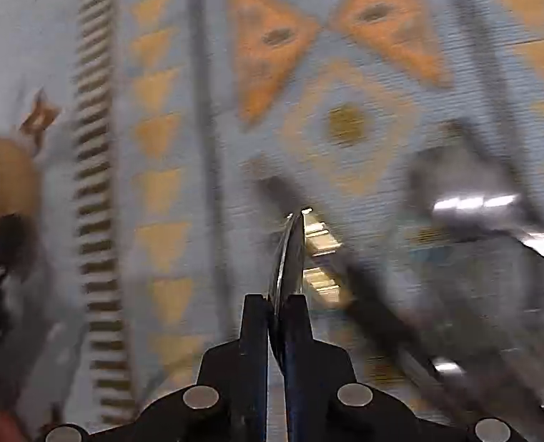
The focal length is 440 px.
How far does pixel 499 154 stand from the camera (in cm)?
16.0

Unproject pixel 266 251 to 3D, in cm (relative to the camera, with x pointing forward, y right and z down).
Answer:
(19.4, -0.2, 1.3)

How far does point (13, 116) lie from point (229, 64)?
179 millimetres

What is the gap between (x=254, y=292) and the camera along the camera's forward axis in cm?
19.5

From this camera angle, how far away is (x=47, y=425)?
23.7 cm

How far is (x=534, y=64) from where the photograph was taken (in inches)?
6.12

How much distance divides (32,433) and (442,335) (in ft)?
0.860

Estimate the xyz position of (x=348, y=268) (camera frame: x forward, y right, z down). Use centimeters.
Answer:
(18.0, 3.2, 2.0)

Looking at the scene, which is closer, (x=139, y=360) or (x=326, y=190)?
(x=326, y=190)

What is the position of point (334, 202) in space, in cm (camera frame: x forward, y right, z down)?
(18.5, 2.6, -0.8)

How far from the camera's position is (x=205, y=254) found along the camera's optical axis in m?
0.205

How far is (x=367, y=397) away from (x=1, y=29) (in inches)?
15.33

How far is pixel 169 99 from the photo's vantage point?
221mm

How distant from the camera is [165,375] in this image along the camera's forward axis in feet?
0.682

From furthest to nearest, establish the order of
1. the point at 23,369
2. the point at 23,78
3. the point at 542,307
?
1. the point at 23,78
2. the point at 23,369
3. the point at 542,307

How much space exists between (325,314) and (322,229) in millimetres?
36

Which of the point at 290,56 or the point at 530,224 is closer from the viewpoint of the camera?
the point at 530,224

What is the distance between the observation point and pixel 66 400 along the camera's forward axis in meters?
0.232

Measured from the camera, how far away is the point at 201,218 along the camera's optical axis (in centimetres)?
20.8

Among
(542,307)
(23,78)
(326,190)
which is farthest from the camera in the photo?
(23,78)

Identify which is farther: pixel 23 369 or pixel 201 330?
pixel 23 369

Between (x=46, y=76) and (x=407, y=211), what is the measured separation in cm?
24.9

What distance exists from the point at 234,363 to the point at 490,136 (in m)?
0.134
